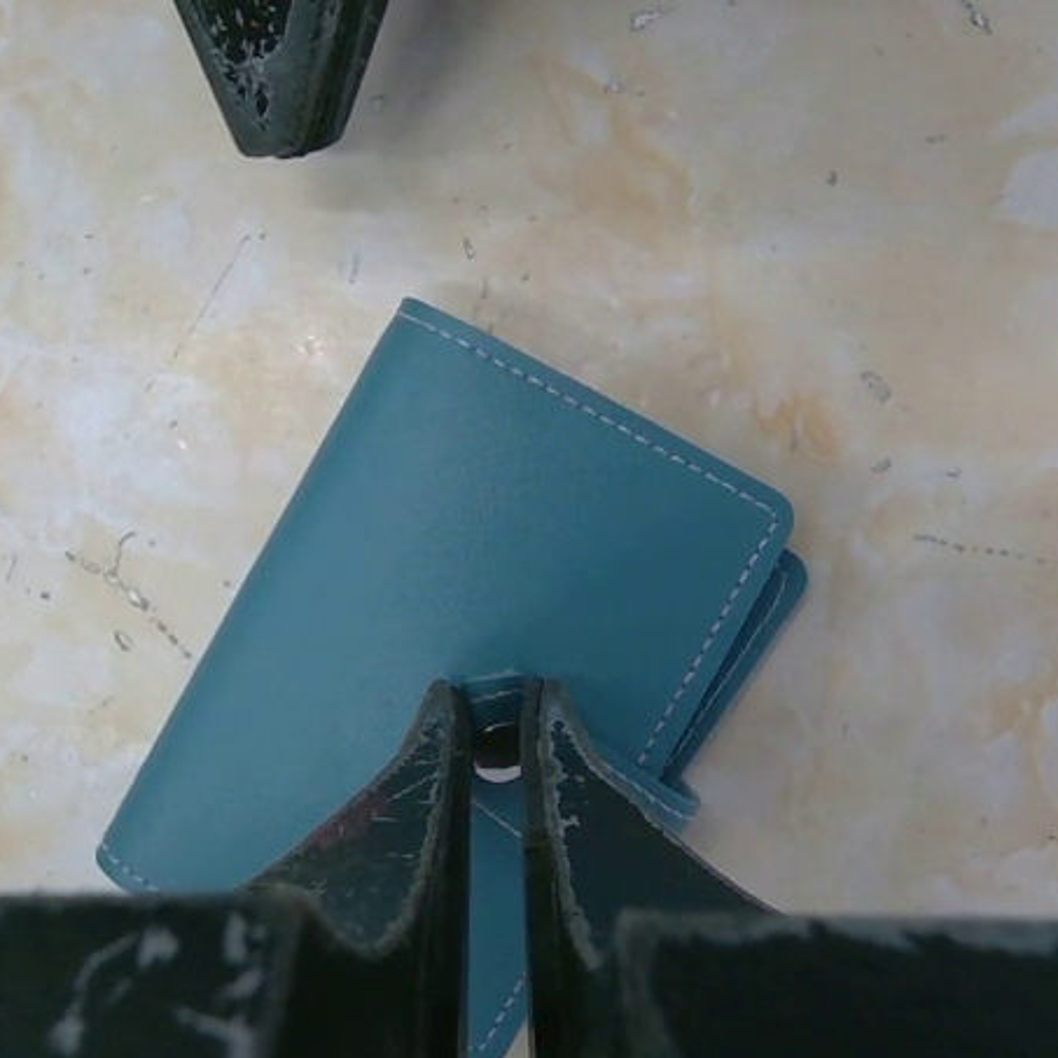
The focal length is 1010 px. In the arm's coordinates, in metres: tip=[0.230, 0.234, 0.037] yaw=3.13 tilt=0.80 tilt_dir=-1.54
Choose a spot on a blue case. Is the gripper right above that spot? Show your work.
Blue case: at (514, 538)
Going straight down, the gripper lands at: (515, 674)
Offset right in the picture: about 0.001 m
Offset up in the picture: about 0.025 m
Picture right, in the arm's axes = (cos(yaw), sin(yaw)) = (cos(3.13), sin(3.13)) = (-1.000, 0.012)
Picture up, in the arm's axes = (-sin(yaw), cos(yaw)) = (-0.012, -1.000)
Move = offset right * picture right + offset up * picture up = 0.001 * (-1.000, 0.012) + 0.025 * (-0.012, -1.000) = (-0.001, -0.025) m
Goal = tip + move = (0.230, 0.234) + (-0.001, -0.025) = (0.229, 0.209) m
Distance to move = sqrt((-0.001)^2 + (-0.025)^2) = 0.025 m
Lined up (within 0.02 m)? 0.025 >= 0.02, so no
